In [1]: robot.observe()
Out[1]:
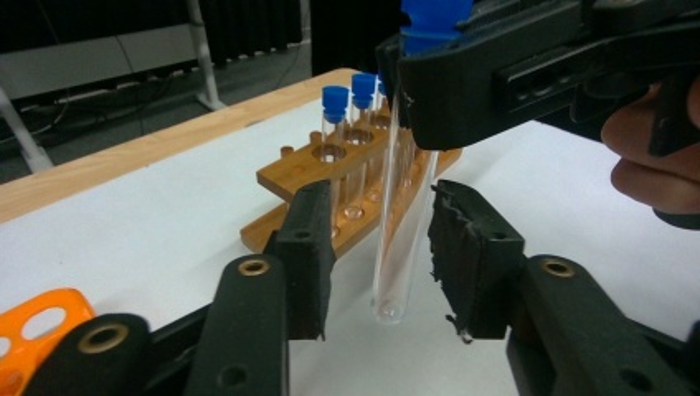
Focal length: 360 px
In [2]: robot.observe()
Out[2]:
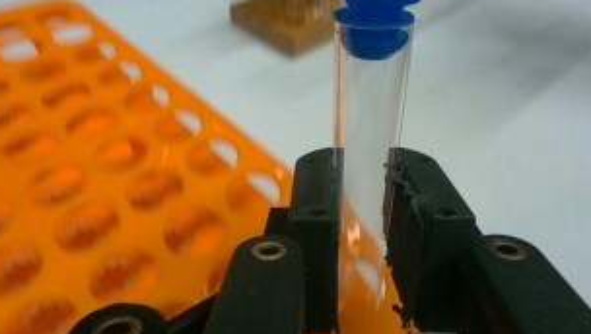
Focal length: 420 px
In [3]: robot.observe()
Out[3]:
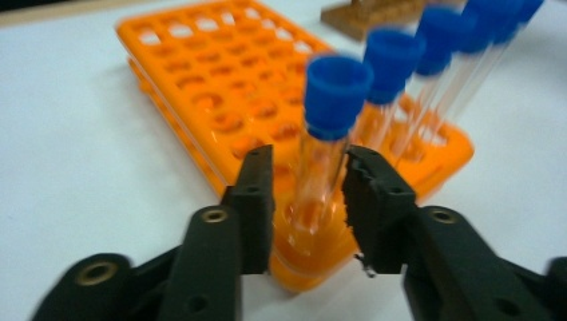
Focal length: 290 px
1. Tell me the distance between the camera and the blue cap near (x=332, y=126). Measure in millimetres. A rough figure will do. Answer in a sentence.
Judging by eye, the blue cap near (x=332, y=126) is 64 millimeters from the camera.
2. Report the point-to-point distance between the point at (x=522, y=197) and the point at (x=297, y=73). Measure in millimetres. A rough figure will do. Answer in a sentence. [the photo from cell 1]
The distance of the point at (x=522, y=197) from the point at (x=297, y=73) is about 2110 millimeters.
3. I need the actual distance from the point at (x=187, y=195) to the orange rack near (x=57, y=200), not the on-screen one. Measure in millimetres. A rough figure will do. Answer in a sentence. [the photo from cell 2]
distance from the point at (x=187, y=195) to the orange rack near (x=57, y=200) is roughly 40 millimeters
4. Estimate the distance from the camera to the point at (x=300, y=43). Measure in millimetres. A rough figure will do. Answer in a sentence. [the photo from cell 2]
From the lens, the point at (x=300, y=43) is about 287 millimeters away.
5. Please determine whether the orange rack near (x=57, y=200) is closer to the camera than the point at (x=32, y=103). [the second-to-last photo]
Yes
